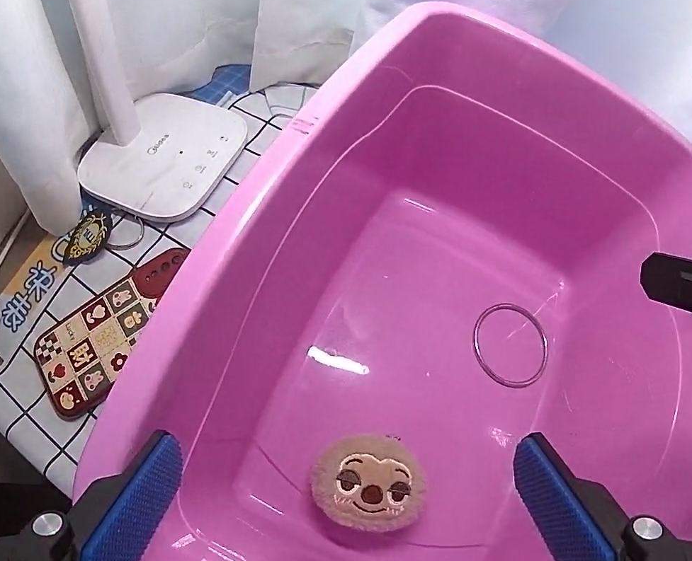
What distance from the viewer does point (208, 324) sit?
0.151 metres

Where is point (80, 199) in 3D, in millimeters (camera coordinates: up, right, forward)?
(81, -249, 352)

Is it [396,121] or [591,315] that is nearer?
[396,121]

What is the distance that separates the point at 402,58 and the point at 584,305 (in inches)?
10.21

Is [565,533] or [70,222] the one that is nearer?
[565,533]

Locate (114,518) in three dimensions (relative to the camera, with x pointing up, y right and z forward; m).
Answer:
(-0.047, -0.047, 0.069)

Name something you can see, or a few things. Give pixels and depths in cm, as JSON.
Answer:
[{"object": "pink plastic basin", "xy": [236, 239], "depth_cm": 15.1}, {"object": "round plush face charm", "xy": [368, 483], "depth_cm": 25.1}, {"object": "dark oval badge", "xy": [88, 235], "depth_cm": 34.2}, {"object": "worktop", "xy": [16, 409], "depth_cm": 26.6}, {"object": "patchwork-patterned rectangular tag", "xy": [94, 352], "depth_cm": 30.0}]

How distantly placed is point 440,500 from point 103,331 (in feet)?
0.961

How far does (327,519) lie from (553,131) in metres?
0.327

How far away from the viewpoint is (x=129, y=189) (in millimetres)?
355

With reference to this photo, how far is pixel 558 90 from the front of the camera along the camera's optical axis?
0.843ft

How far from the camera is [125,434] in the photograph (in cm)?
11.6

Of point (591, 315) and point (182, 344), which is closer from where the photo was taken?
point (182, 344)

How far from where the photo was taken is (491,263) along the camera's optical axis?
15.08 inches

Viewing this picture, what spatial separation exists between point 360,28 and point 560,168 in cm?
18.7

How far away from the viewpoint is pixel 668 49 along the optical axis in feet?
0.737

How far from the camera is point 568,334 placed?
35.3 cm

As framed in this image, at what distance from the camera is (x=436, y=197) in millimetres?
393
